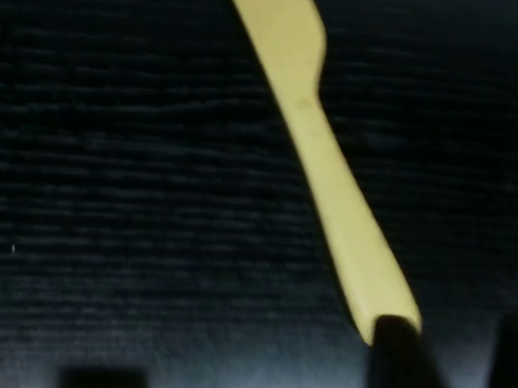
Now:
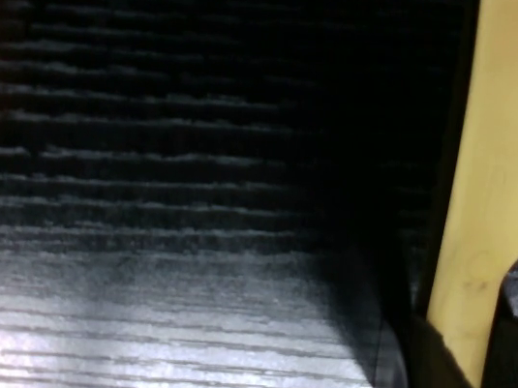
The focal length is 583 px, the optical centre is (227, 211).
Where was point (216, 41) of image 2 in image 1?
[139, 3]
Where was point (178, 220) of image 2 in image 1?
[117, 109]
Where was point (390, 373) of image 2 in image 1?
on the gripper
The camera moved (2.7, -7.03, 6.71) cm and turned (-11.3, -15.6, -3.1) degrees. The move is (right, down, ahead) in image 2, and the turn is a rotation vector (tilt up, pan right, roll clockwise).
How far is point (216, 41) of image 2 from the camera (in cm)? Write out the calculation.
Same point in image 1: (139, 3)
Lens distortion: small
Corrected for the turn = (139, 3) rotated by (11.3, 15.6, 3.1) degrees = (314, -139)
Disparity in y = -139 - 41 = -180 px
Pixels from centre = -139 - 211 = -350 px
Depth = (focal length · move down - pixels from centre · move ahead) / disparity = (583 · (-7.03) - (-350) · 6.71) / (-180) = (-4098.49 - (-2348.5)) / (-180) = -1749.99 / (-180) = 9.7 cm
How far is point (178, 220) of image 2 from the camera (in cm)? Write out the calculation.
Same point in image 1: (117, 109)
Lens distortion: small
Corrected for the turn = (117, 109) rotated by (11.3, 15.6, 3.1) degrees = (285, -16)
Disparity in y = -16 - 220 = -236 px
Pixels from centre = -16 - 211 = -227 px
Depth = (focal length · move down - pixels from centre · move ahead) / disparity = (583 · (-7.03) - (-227) · 6.71) / (-236) = (-4098.49 - (-1523.17)) / (-236) = -2575.32 / (-236) = 10.9 cm
